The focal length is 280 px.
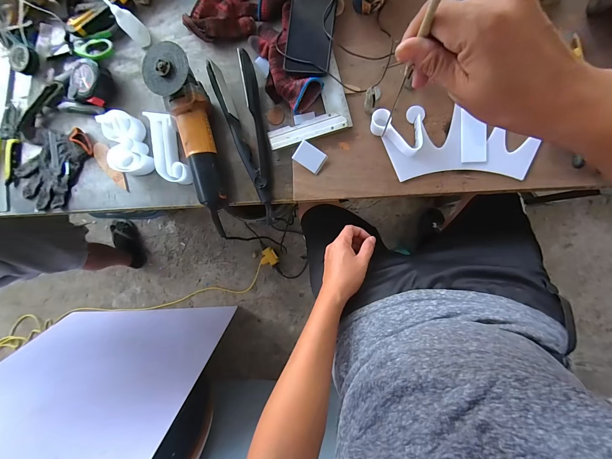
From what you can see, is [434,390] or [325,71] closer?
[434,390]

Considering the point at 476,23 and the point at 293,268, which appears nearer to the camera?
the point at 476,23

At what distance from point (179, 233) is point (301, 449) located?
1.226 meters

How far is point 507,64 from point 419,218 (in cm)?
108.0

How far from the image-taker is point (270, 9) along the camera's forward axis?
20.92 inches

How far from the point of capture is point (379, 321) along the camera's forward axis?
429 millimetres

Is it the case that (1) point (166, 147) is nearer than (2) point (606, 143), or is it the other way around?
(2) point (606, 143)

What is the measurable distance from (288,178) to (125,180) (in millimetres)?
352

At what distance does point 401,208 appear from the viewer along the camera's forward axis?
1.225m

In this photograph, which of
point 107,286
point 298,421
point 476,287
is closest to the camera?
point 298,421

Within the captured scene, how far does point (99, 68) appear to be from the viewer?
57.0cm

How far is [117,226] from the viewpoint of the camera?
1.381 metres

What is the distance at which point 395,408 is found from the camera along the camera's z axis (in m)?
0.285

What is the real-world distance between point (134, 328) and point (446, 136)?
1402 millimetres

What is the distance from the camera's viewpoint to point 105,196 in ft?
1.975

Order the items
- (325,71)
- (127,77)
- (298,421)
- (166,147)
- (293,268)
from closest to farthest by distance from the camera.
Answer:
(298,421) → (325,71) → (166,147) → (127,77) → (293,268)

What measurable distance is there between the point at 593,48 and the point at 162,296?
1.596 m

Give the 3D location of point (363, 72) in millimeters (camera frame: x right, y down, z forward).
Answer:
(103, -279, 501)

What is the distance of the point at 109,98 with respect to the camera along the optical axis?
23.69 inches

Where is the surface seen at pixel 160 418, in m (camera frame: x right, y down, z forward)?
(-0.524, 0.681, 1.013)

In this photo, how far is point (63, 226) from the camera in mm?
913

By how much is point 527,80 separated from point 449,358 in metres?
0.263

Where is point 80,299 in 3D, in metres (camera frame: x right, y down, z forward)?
(-1.142, 0.353, 1.428)
